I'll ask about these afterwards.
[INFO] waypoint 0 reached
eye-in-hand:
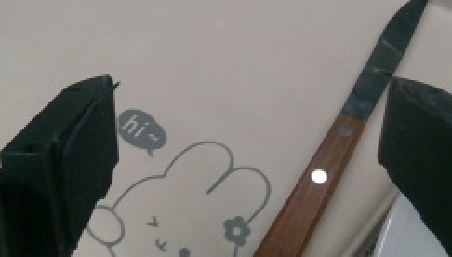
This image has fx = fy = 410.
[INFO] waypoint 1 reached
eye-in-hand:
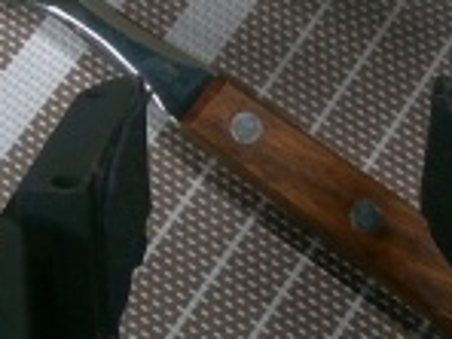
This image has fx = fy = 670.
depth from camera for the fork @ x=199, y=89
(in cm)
Approximately 12.4 centimeters
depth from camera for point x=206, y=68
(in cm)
Approximately 12.7 centimeters
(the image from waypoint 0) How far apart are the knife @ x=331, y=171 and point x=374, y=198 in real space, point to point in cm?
Approximately 2.0 centimeters
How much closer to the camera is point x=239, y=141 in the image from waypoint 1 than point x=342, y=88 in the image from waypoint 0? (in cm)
8.8 centimeters
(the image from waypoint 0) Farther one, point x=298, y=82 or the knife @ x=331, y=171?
Point x=298, y=82
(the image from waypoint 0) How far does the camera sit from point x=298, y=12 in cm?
Approximately 24.3 centimeters
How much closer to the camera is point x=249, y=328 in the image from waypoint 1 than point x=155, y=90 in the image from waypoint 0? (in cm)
9.3 centimeters
